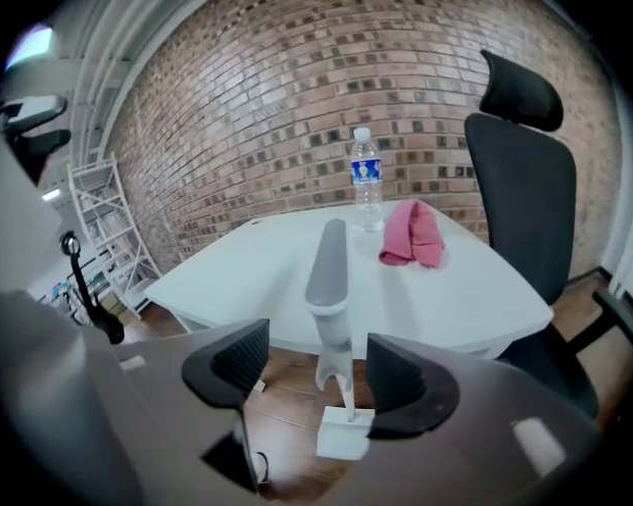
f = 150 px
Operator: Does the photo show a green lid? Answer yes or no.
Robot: No.
Operator: At which pixel can you see the tabletop, and how far away, in centimetres?
Robot: (x=243, y=272), 29.5 cm
